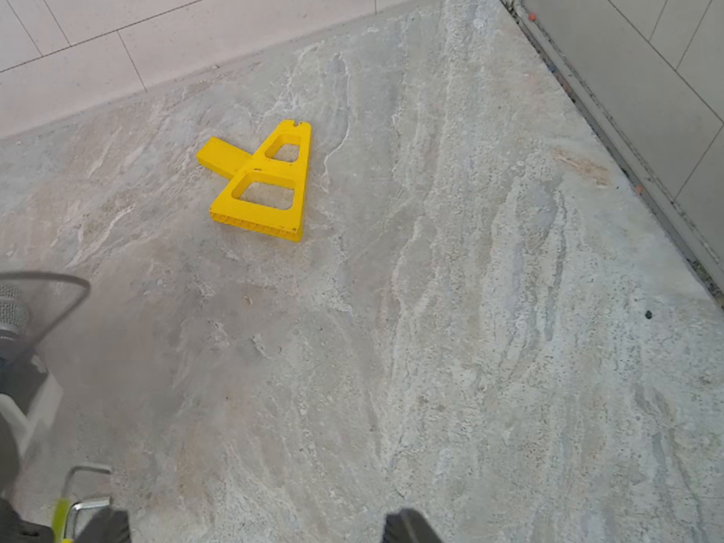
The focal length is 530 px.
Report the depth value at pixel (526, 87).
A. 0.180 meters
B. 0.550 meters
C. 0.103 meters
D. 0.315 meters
B
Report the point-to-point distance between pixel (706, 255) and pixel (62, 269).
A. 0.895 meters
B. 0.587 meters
B
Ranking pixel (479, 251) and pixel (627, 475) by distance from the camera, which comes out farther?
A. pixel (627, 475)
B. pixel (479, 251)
B
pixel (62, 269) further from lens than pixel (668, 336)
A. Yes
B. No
A
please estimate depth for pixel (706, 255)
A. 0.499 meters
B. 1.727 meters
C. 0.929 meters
A
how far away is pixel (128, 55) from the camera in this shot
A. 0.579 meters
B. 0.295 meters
A
